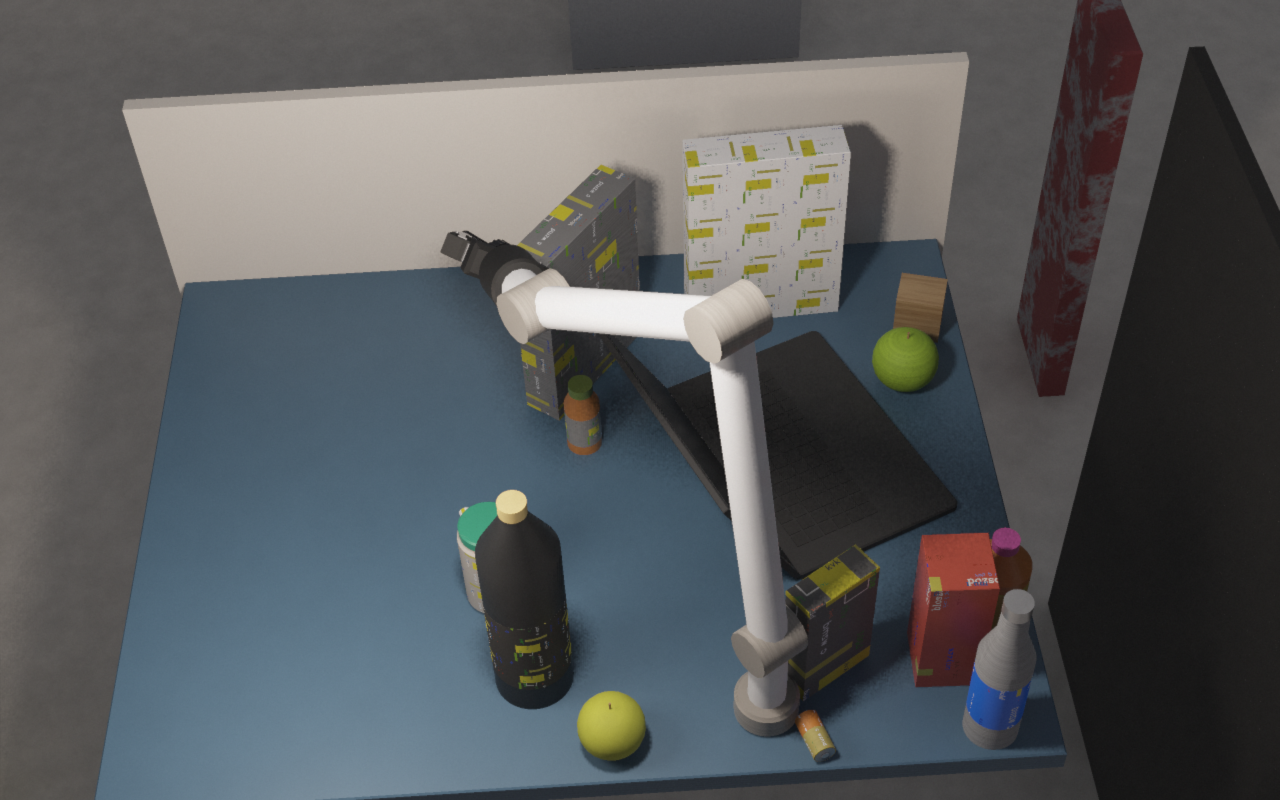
* **the box at pixel (767, 215) distance from the point at (786, 441):** 0.3 metres
* **the point at (758, 643) → the bottle at pixel (582, 416) length:** 0.4 metres
* **the box at pixel (767, 215)-the point at (972, 661) closer to camera:** the point at (972, 661)
* **distance the point at (972, 661) to the point at (234, 432):** 1.0 metres
* **the bottle at pixel (582, 416) camera distance:** 2.1 metres
